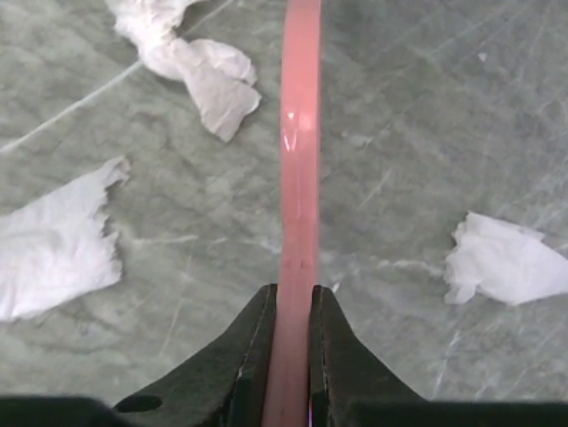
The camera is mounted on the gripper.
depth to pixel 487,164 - 32 cm
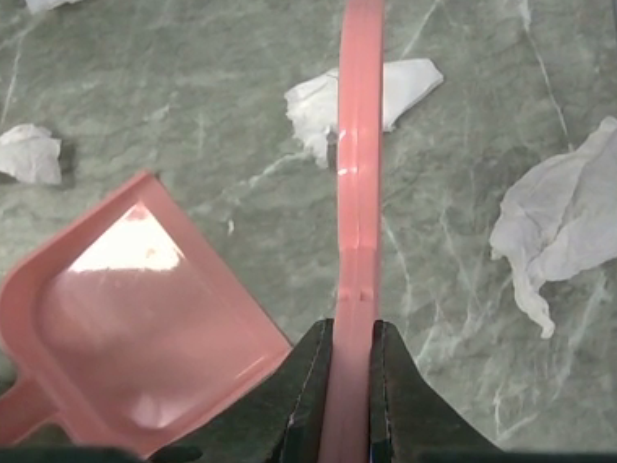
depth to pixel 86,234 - 41 cm
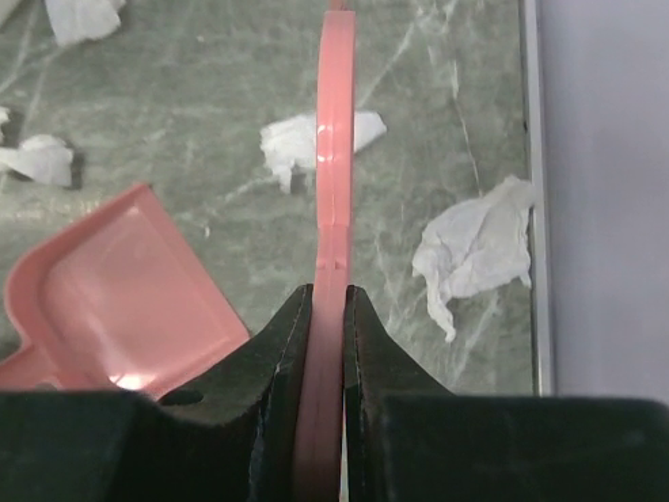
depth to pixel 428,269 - 41 cm
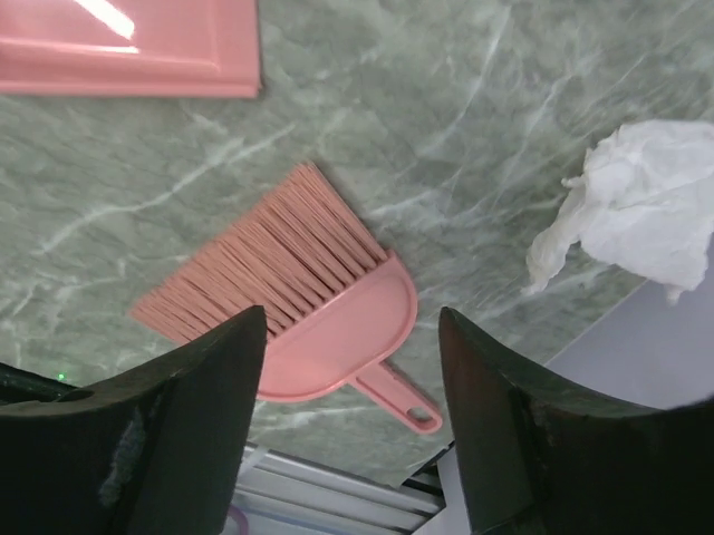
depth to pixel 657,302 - 27 cm
